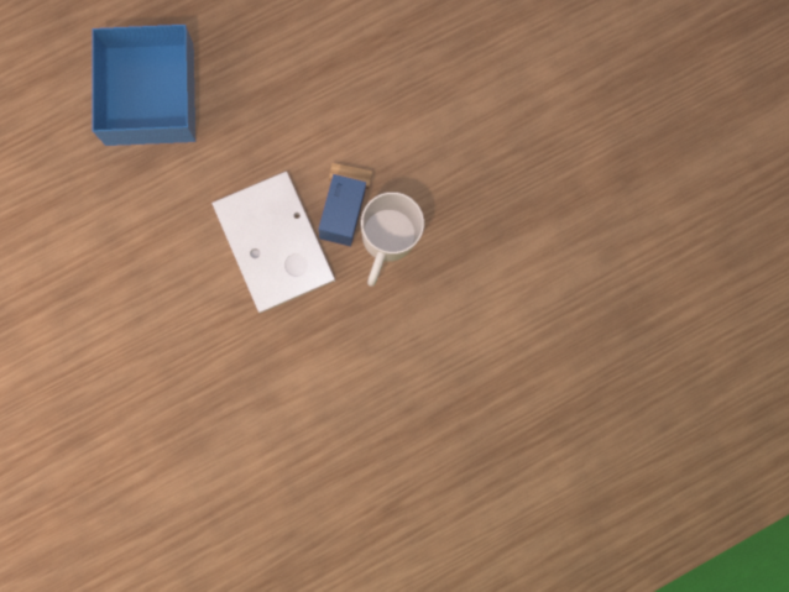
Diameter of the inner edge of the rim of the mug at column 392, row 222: 72 millimeters
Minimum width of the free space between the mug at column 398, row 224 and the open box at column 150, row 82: 245 millimeters
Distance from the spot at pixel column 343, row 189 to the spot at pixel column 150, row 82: 308 millimeters
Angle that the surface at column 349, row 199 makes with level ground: 0°
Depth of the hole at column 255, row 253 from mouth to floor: 13 millimeters
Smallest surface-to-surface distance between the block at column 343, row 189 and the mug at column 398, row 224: 6 millimeters
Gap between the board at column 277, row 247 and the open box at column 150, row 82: 89 millimeters
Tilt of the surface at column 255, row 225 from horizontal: 0°
